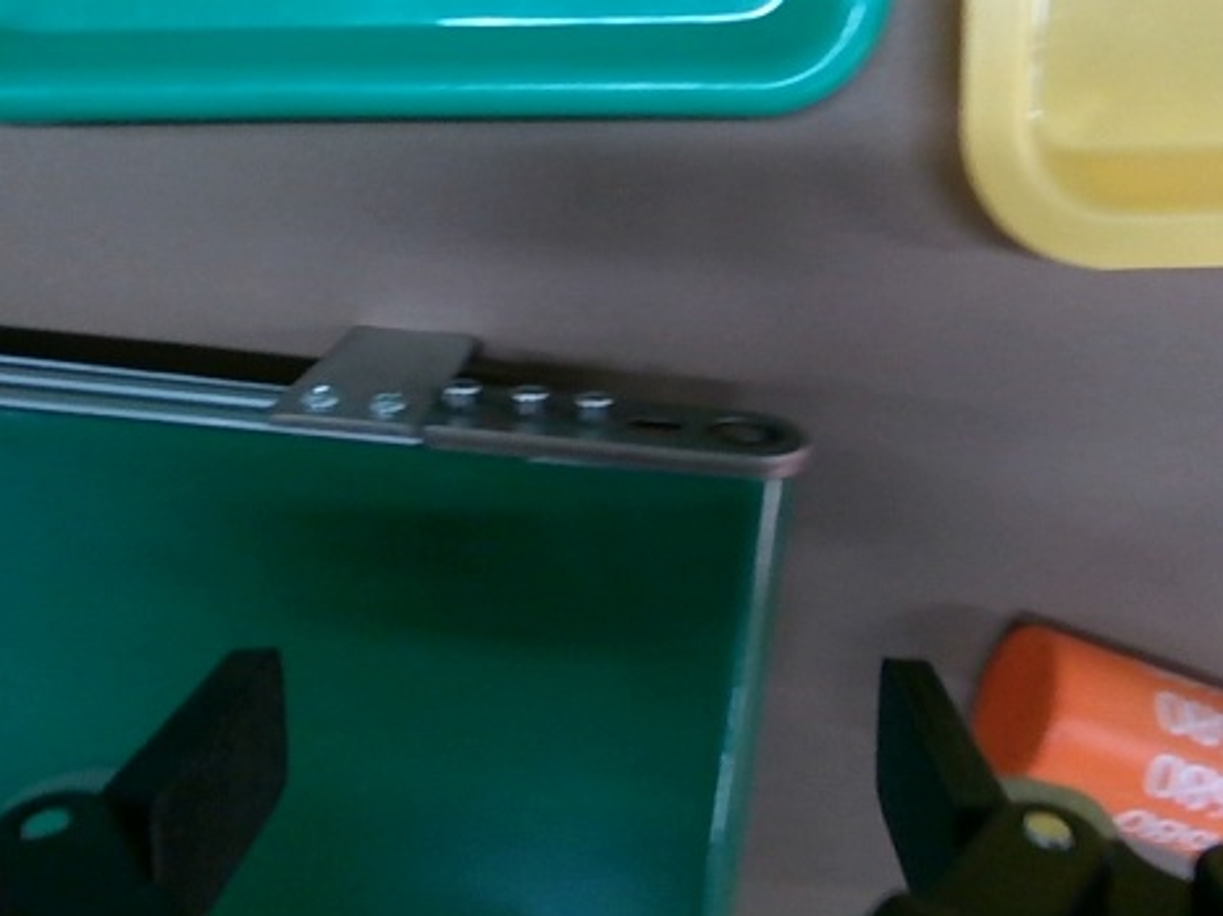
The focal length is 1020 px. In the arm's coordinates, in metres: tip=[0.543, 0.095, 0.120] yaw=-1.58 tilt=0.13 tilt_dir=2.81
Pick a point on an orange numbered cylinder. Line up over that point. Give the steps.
Orange numbered cylinder: pixel (1195, 767)
Where the gripper would land: (615, 529)
Gap right in the image ≈ 0.155 m
Gap up in the image ≈ -0.092 m
Image right, in the arm's axes = (cos(yaw), sin(yaw)) = (cos(-1.58), sin(-1.58)) = (-0.009, -1.000)
Image up, in the arm's axes = (-sin(yaw), cos(yaw)) = (1.000, -0.009)
Move = gap right × image right + gap up × image up = 0.155 × (-0.009, -1.000) + (-0.092) × (1.000, -0.009) = (-0.093, -0.154) m
Goal = tip + move = (0.543, 0.095) + (-0.093, -0.154) = (0.450, -0.059) m
Distance to move = √((-0.093)² + (-0.154)²) = 0.180 m
Already lined up (within 0.02 m)? 0.180 ≥ 0.02, so no
